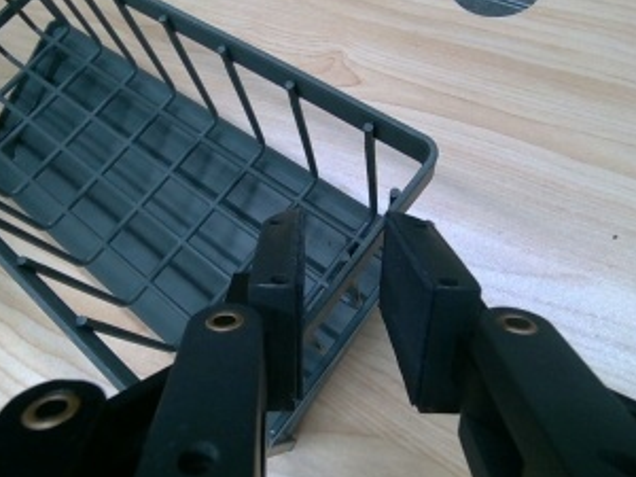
<question>distance from the spot at pixel x=193, y=295 to the spot at pixel x=140, y=399? (in meters)</question>
<answer>About 0.142 m.</answer>
<question>What depth does the camera see the spot at pixel x=26, y=299 at? (in meters)</question>
<answer>Roughly 0.229 m from the viewpoint.</answer>
<question>Locate the basket and estimate the distance from the camera (meters).</question>
<answer>x=124, y=162, 0.235 m</answer>
